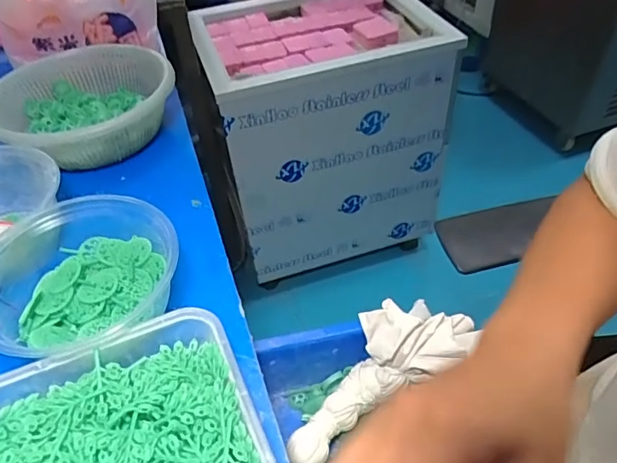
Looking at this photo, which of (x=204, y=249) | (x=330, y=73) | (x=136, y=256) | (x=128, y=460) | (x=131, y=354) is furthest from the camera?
(x=330, y=73)

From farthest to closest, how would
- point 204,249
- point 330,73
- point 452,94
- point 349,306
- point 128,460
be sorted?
point 349,306 → point 452,94 → point 330,73 → point 204,249 → point 128,460

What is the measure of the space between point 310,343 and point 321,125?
0.670 m

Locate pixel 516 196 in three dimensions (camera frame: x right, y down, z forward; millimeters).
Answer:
(635, -104, 1515)

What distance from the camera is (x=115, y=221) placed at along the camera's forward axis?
380 millimetres

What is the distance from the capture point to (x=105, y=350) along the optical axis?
0.298 meters

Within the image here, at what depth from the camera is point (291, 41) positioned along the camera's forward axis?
3.604ft

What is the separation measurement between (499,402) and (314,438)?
24.2 centimetres

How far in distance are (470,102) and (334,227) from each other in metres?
1.053

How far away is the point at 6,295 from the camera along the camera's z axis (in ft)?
1.144

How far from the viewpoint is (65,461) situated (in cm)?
25.5

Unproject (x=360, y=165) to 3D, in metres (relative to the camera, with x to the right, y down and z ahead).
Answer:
(0.120, -0.148, 1.137)

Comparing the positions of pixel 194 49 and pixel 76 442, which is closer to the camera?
pixel 76 442

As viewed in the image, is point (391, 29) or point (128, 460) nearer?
point (128, 460)

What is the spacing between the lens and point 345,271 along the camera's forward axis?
135.7 cm

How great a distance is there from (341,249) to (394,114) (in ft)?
1.270

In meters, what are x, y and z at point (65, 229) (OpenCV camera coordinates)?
(-0.190, -0.001, 0.387)

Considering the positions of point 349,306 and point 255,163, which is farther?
point 349,306

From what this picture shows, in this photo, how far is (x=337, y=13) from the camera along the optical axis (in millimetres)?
1169

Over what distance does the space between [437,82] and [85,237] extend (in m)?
0.840

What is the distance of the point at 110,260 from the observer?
0.372 metres

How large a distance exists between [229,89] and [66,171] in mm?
482

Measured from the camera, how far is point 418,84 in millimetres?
1019
